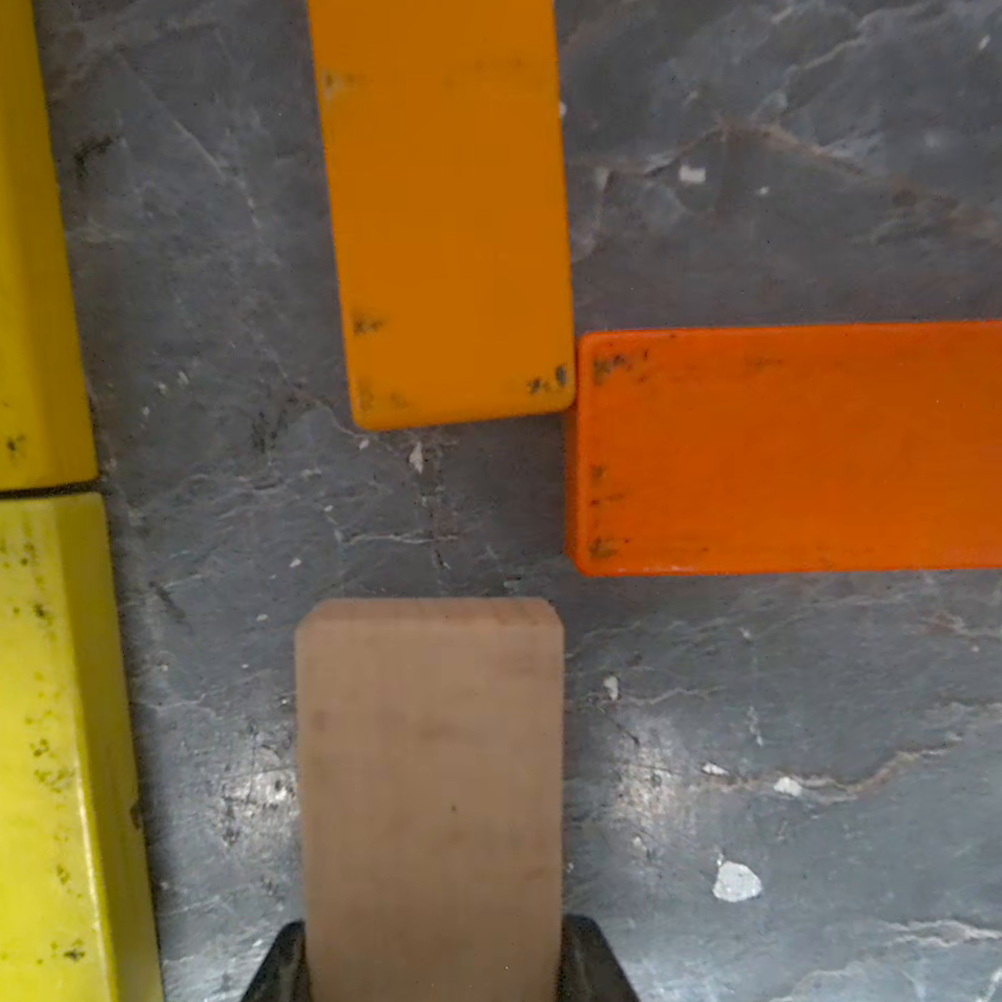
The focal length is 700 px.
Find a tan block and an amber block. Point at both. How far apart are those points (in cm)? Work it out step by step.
Tan block: pixel (429, 762), depth ≈ 7.6 cm
Amber block: pixel (446, 194), depth ≈ 8.4 cm
Offset in the image plane ≈ 6.1 cm
Depth offset = 8.4 − 7.6 = 0.8 cm
Straight-line distance = √(offset in the image plane² + depth offset²) = √(6.1² + 0.8²) = 6.2 cm
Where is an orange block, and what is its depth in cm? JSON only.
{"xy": [944, 444], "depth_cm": 8.7}
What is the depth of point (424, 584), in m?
0.105
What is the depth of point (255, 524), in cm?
10.4
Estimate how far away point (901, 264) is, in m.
0.097
